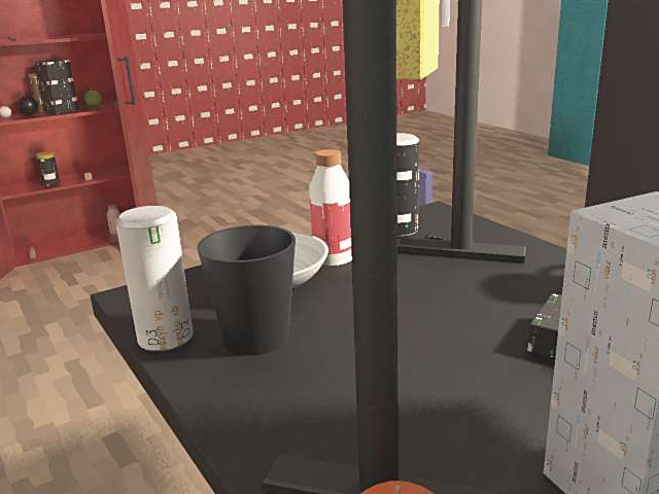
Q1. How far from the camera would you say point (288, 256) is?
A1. 593 millimeters

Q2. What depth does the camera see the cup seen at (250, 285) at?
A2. 580 millimeters

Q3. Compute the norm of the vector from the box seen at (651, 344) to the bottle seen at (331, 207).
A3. 478 millimeters

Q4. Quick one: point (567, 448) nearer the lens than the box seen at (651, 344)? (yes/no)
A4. no

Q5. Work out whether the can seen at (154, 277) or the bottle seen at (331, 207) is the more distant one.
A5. the bottle

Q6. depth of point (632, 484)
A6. 372 millimeters

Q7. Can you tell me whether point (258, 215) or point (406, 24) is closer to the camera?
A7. point (406, 24)

